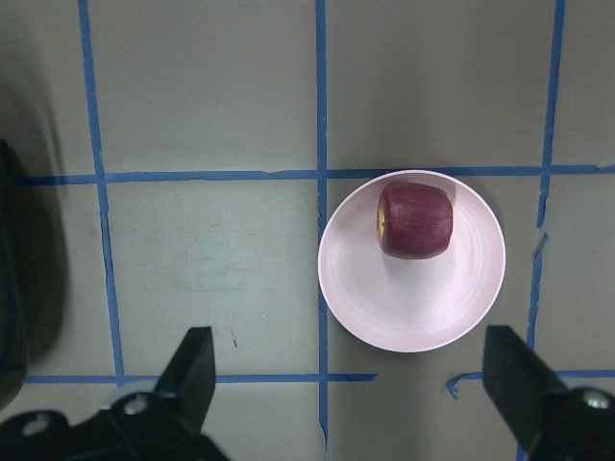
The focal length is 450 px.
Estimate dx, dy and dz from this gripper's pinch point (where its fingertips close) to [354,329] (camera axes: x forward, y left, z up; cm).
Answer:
(33.3, -3.1, -7.2)

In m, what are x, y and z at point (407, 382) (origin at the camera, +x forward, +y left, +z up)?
(0.531, -0.109, -0.182)

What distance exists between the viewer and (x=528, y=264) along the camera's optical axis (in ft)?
1.650

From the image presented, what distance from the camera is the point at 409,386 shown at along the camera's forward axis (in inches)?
20.94

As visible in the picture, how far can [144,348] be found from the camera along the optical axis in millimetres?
524

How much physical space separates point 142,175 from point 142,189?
1.6 centimetres

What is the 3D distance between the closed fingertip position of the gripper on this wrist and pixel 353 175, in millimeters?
340

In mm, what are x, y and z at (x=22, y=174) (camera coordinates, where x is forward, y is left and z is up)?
(484, 316, 59)

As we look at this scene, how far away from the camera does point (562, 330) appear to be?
518mm

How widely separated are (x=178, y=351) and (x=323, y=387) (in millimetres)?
437

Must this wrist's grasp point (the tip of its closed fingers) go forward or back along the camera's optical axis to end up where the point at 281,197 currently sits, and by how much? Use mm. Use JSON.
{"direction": "forward", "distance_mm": 330}

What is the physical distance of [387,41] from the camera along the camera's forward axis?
45.8cm

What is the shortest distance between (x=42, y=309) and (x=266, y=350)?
0.856 feet

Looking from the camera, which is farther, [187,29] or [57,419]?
[187,29]

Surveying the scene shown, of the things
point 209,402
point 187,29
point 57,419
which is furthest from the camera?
point 187,29

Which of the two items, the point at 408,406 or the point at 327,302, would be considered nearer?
the point at 327,302

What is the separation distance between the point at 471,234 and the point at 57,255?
1.507ft

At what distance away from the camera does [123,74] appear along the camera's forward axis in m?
0.464

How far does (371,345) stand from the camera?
52.2 centimetres

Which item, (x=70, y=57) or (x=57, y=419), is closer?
(x=57, y=419)

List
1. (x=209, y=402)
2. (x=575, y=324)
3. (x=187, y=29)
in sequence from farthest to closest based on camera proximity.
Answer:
(x=575, y=324), (x=187, y=29), (x=209, y=402)

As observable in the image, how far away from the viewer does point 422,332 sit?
1.653ft

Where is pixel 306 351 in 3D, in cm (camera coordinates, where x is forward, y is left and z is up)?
(52.4, 1.1, -14.2)

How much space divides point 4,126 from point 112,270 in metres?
0.189

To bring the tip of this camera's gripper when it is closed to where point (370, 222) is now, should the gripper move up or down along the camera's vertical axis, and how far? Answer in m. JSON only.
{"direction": "up", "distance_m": 0.046}

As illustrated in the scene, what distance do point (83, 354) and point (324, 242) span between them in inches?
12.46

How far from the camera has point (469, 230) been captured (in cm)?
48.8
